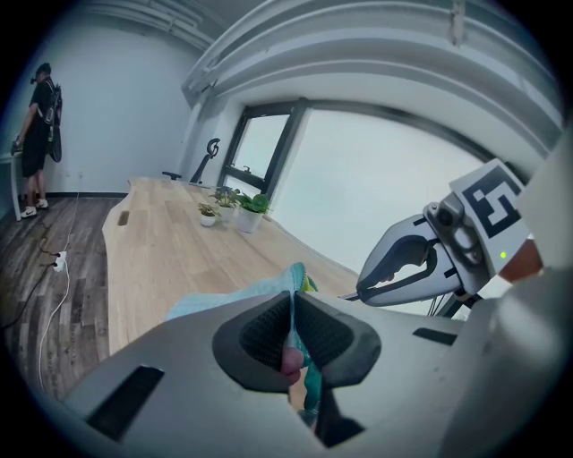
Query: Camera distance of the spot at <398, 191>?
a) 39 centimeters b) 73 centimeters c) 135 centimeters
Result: b
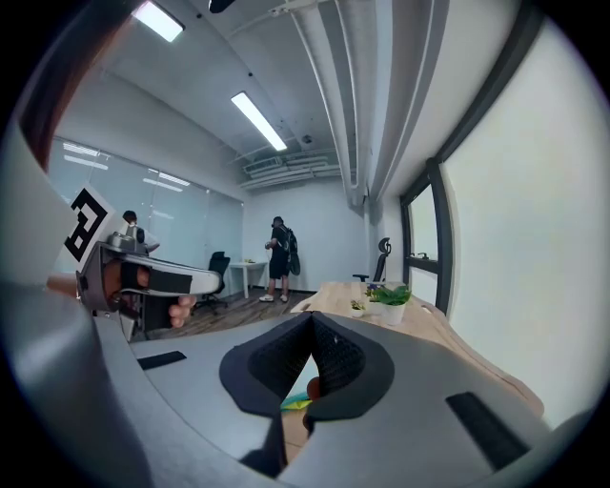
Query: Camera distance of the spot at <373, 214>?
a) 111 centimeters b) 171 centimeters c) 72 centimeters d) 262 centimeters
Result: d
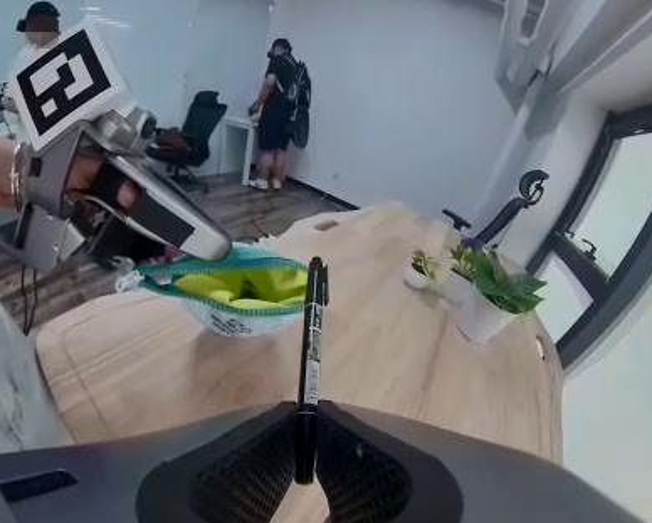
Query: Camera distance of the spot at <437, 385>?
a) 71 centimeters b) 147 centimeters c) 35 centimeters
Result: c
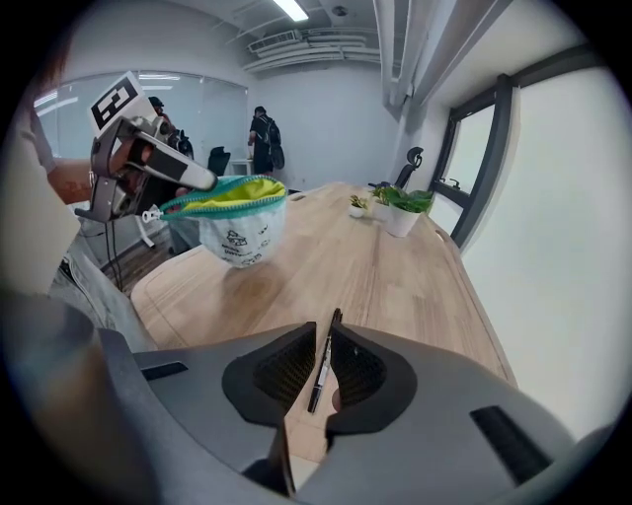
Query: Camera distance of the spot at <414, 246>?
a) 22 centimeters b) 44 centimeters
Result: b
